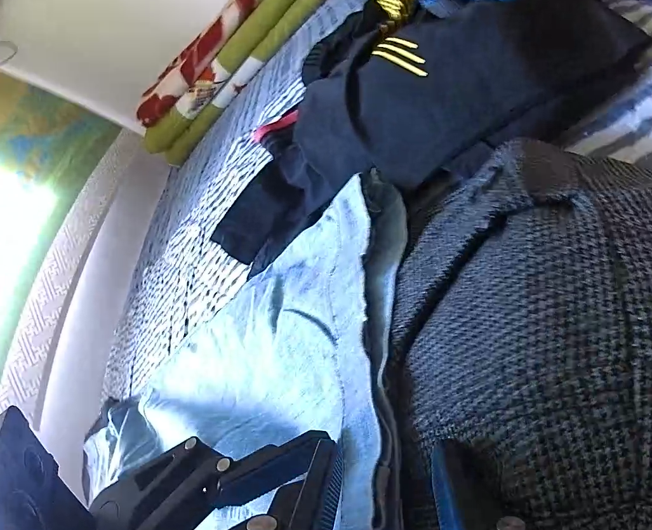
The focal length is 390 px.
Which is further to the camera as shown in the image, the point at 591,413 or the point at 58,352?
the point at 58,352

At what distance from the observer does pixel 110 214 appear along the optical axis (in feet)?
4.707

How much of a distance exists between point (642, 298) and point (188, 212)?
0.963 m

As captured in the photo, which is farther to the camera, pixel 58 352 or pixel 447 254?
pixel 58 352

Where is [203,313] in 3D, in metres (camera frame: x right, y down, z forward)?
(-0.161, 0.058, 0.496)

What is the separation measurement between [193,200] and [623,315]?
98.0 cm

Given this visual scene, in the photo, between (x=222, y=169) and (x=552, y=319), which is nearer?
(x=552, y=319)

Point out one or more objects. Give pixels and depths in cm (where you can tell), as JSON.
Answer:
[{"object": "houndstooth garment", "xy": [638, 384], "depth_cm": 6.3}, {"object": "jeans", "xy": [283, 354]}]

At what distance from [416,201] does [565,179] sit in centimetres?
12.3

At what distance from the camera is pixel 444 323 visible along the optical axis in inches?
5.02

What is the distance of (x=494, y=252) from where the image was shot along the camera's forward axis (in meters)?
0.117

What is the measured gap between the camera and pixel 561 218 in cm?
10.3

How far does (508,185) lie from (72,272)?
4.640 feet

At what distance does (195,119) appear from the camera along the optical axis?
1405 millimetres

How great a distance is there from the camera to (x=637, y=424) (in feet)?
0.198

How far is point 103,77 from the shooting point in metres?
1.500

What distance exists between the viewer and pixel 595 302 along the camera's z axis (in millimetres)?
80

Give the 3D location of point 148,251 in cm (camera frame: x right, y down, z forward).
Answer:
(-60.5, -7.0, 125.7)
